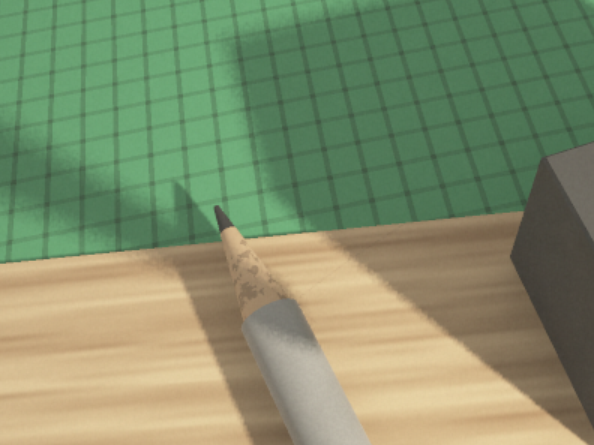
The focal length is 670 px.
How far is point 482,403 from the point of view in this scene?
0.187 m

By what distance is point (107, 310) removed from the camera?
21.9 centimetres

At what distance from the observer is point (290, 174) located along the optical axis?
23.4cm

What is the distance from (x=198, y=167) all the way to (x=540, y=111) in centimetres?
12.4

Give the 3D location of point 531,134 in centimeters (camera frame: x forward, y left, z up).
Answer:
(22.8, -8.3, 3.1)

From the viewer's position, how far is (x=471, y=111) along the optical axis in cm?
23.6

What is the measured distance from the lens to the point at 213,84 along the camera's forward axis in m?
0.259

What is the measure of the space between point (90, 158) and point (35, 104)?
0.123 feet

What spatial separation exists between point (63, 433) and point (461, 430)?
0.375ft

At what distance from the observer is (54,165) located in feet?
0.822

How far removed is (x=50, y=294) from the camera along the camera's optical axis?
224mm

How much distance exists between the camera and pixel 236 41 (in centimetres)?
26.8

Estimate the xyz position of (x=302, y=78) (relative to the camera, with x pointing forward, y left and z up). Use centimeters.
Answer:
(25.4, -0.2, 5.5)
